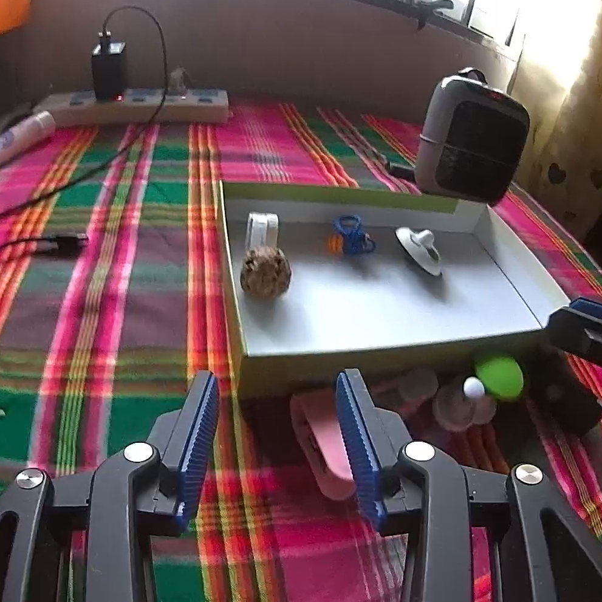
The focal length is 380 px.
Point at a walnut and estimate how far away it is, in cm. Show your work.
Location: (265, 276)
Edges: (261, 298), (270, 247)
Size in pixels = √((270 - 261)² + (298 - 247)²) = 52 px
True size ≈ 2.9 cm
Depth = focal length × true size / size in pixels = 380 × 2.9 / 52 = 21.2 cm
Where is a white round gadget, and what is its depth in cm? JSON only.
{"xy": [420, 243], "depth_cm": 25.2}
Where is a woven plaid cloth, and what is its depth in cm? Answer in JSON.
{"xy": [49, 364], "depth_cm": 16.3}
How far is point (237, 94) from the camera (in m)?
0.540
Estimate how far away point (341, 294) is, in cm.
23.2
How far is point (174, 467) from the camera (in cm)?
7.4
